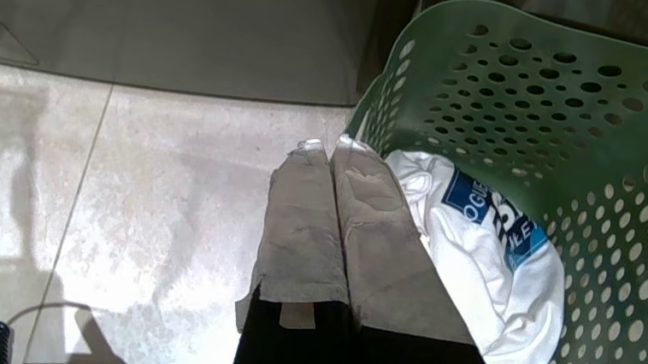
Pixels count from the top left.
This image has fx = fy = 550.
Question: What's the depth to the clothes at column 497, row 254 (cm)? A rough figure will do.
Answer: 58 cm

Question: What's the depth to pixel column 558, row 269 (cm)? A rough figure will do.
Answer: 63 cm

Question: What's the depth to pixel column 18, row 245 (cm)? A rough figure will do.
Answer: 70 cm

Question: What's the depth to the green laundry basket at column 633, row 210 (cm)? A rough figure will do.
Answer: 55 cm

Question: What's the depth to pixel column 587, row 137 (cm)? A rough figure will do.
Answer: 58 cm

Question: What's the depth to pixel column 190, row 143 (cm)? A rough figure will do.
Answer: 75 cm

